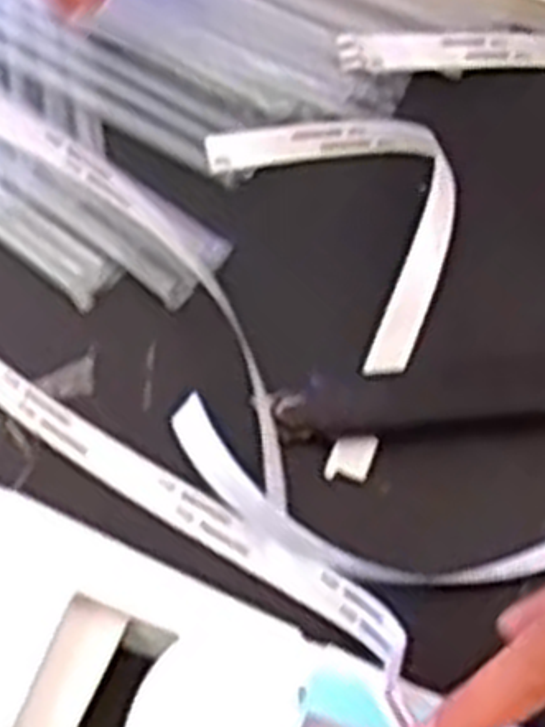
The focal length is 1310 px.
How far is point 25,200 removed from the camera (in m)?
0.550

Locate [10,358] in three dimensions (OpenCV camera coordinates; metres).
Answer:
(-0.105, -0.003, 0.533)

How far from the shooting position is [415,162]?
56.2 centimetres

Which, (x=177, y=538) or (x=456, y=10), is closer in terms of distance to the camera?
(x=177, y=538)

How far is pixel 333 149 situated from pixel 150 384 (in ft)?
0.432

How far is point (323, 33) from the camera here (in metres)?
0.569

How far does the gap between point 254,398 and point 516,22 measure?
21.1 centimetres

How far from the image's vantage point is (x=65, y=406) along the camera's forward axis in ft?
1.725

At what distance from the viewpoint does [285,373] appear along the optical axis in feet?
1.735

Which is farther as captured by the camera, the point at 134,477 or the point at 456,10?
the point at 456,10

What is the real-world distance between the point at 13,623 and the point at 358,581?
0.122 m

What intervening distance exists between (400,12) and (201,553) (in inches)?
9.94

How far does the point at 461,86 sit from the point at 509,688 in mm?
280

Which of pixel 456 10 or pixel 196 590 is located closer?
pixel 196 590

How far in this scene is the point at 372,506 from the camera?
516 millimetres

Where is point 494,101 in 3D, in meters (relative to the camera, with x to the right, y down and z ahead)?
(0.098, -0.115, 0.568)

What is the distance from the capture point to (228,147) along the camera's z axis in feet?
1.808

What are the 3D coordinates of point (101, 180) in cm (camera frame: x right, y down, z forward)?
(-7.1, -7.6, 54.1)

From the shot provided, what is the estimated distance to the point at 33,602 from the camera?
0.457 metres

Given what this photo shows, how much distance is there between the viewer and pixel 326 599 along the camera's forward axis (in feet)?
1.624

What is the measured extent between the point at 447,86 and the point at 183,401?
17.9cm
